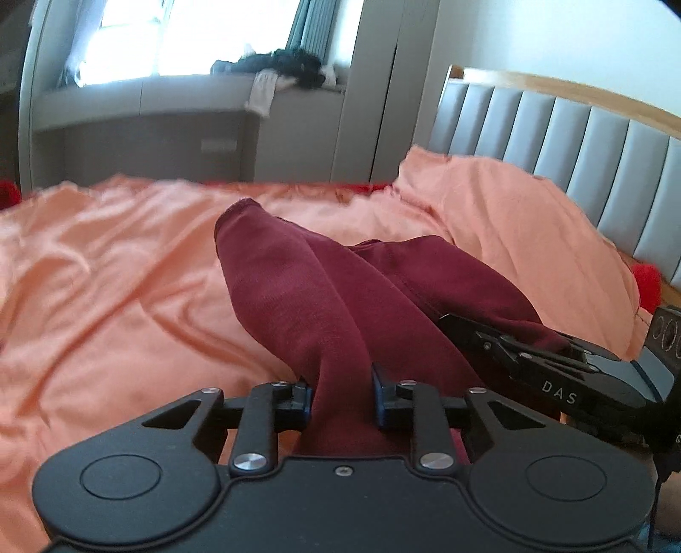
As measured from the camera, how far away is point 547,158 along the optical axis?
0.913m

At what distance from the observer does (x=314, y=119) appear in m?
1.596

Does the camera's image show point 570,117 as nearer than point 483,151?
Yes

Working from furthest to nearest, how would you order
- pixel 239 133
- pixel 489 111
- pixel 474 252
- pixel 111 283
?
pixel 239 133, pixel 489 111, pixel 474 252, pixel 111 283

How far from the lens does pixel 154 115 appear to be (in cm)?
155.6

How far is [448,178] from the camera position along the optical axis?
0.736 metres

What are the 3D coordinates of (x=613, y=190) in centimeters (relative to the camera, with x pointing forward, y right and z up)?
(71.8, 84.7, 33.3)

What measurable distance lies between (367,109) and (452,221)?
4.891 ft

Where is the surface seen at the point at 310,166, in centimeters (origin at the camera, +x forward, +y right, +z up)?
(175.2, -21.5, 74.6)

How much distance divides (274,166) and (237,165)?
1.784ft

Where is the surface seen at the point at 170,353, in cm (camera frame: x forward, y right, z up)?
(23.0, -14.4, -4.8)

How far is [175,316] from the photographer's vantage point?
27.3 centimetres

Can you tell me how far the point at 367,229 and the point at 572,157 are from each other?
899mm

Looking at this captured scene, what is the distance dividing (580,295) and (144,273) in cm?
63.1

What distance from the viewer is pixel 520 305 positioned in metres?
0.198

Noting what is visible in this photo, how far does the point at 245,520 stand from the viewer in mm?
47

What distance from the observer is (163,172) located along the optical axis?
181.0 centimetres

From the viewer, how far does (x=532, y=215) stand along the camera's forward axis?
56.0cm

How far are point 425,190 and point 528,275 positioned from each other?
355 millimetres

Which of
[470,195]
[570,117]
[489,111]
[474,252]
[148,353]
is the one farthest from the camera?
[489,111]

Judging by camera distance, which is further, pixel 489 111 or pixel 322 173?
pixel 322 173

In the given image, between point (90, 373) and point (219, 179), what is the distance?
2141mm
